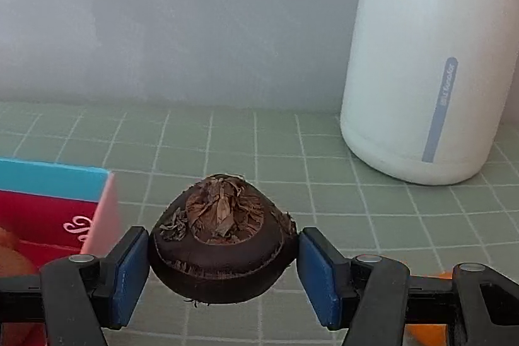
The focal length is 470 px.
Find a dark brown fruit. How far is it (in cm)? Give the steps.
Pixel: (222, 240)
Edge pixels: (181, 295), (262, 194)
Span in the image = sqrt((262 - 181)**2 + (295 - 194)**2) = 129 px
Actual span ~ 3.9 cm
Distance from the camera = focal length * actual span / span in the image = 470 * 3.9 / 129 = 14.2 cm
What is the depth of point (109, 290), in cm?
9.7
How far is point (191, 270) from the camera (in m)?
0.13
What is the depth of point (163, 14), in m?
0.40
